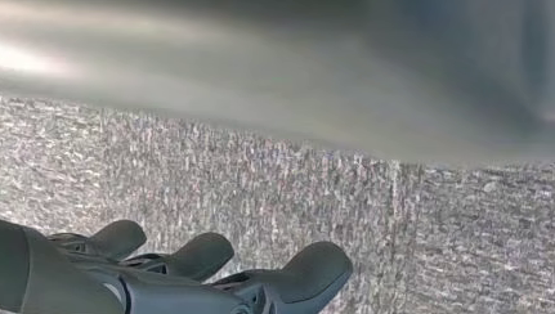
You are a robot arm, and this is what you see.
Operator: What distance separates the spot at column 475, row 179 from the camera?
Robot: Roughly 68.7 centimetres
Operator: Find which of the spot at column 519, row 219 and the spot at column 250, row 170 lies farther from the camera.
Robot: The spot at column 250, row 170
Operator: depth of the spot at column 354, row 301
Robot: Roughly 78.8 centimetres
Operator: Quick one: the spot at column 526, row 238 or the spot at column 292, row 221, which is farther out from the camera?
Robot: The spot at column 292, row 221
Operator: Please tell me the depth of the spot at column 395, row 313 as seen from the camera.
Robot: Roughly 76.6 centimetres
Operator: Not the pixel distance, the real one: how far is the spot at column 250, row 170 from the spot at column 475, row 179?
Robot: Roughly 29.1 centimetres
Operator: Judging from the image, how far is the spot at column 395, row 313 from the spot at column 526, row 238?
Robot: Roughly 18.6 centimetres
